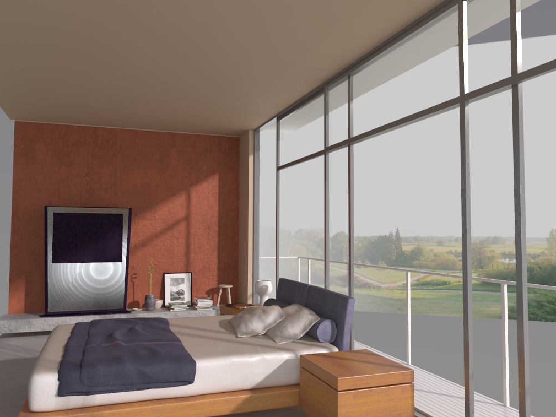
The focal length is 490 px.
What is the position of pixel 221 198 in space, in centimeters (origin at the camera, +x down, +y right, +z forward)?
(-17, -97, 836)

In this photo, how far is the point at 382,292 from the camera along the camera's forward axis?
23723mm

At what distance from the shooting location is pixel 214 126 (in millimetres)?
7780

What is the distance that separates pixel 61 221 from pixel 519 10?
6.37 m

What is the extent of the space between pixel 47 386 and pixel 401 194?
21.9 m

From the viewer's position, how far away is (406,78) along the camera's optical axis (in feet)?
78.2

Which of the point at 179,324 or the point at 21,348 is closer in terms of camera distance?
the point at 179,324

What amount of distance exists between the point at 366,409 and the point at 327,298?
4.36 ft

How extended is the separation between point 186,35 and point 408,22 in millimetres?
1853

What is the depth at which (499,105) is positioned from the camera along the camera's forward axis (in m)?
22.4

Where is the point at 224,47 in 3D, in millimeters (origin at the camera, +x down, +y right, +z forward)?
(-1470, -488, 4462)

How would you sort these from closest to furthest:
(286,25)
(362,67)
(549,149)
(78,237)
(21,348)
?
(286,25) < (362,67) < (21,348) < (78,237) < (549,149)

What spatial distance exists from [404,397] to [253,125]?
530 cm

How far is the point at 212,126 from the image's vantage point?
25.5 feet

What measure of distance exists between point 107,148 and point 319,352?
5.42 m

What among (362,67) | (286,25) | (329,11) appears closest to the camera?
(329,11)

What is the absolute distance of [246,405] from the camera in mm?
3509

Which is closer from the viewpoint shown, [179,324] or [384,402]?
[384,402]

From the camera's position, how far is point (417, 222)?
2332cm

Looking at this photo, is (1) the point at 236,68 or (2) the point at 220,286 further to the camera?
(2) the point at 220,286

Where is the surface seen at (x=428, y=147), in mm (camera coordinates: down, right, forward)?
(-2922, 7212, 23314)

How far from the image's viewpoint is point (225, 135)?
844 centimetres

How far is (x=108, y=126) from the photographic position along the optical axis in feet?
25.6
